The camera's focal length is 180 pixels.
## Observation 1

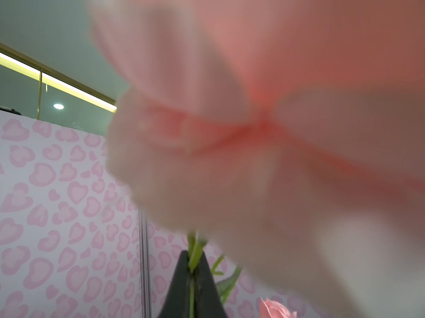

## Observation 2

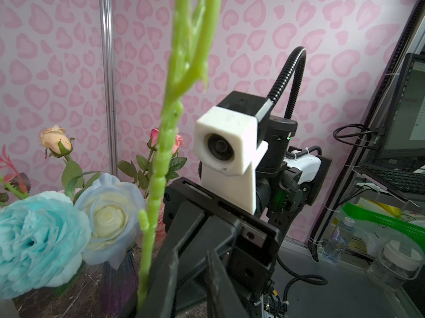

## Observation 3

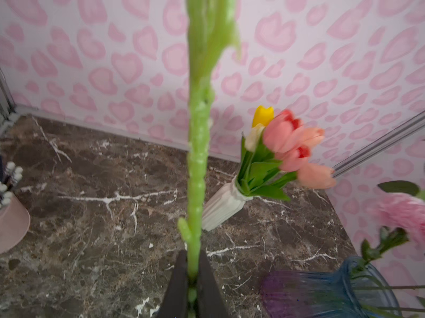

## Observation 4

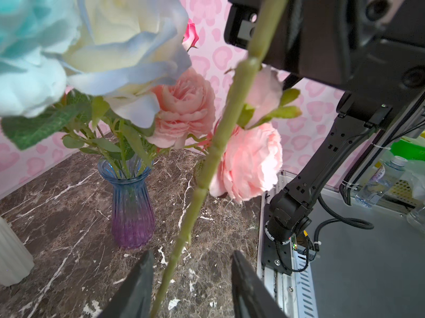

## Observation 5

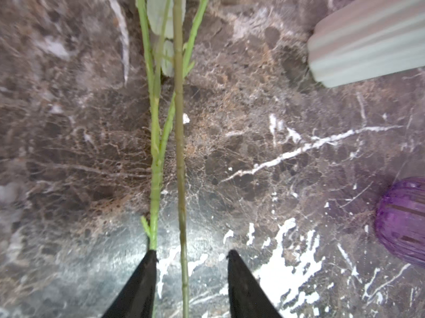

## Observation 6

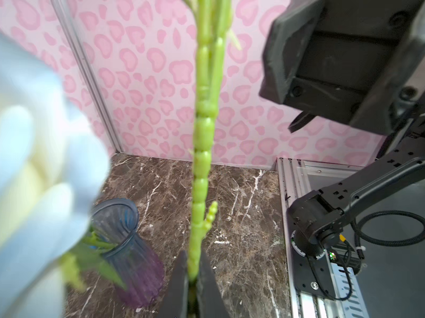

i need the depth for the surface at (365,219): 51.1cm.
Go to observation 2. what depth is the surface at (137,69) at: 74.9cm.
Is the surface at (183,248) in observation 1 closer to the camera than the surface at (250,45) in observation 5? Nope.
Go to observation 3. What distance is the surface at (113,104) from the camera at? 48.0cm.
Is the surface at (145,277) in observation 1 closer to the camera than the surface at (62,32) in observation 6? Nope.
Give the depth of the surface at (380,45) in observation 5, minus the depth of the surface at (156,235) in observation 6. -35.7cm.
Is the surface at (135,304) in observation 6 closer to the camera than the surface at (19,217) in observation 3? Nope.
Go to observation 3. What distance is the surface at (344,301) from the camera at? 30.5cm.
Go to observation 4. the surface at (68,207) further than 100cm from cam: Nope.
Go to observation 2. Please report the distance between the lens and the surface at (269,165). 20.3cm.
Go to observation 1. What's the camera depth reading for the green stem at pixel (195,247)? 8.7cm.
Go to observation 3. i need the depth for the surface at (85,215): 36.0cm.
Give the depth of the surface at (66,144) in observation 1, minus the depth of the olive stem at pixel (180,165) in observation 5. 44.0cm.
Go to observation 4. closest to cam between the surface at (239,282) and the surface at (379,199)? The surface at (239,282).
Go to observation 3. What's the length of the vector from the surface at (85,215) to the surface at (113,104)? 28.9cm.
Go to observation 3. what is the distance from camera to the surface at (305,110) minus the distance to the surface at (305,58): 12.8cm.
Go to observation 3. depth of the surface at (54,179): 36.8cm.
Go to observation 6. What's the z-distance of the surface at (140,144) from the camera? 82.4cm.
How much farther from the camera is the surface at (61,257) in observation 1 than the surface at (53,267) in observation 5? 41.0cm.
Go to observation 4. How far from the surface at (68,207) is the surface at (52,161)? 24.2cm.
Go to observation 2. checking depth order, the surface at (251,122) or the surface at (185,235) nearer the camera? The surface at (251,122).
